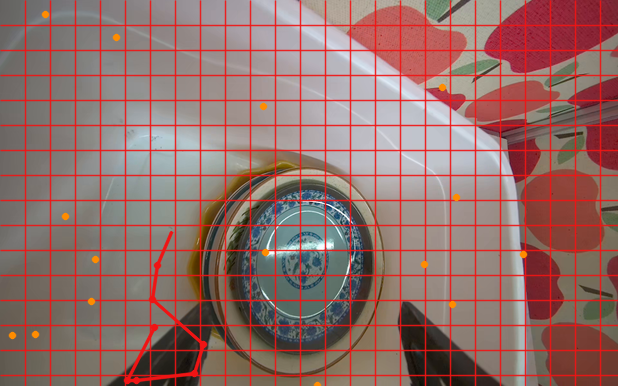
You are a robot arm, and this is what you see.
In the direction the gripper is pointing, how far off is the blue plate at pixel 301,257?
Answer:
10.8 cm.
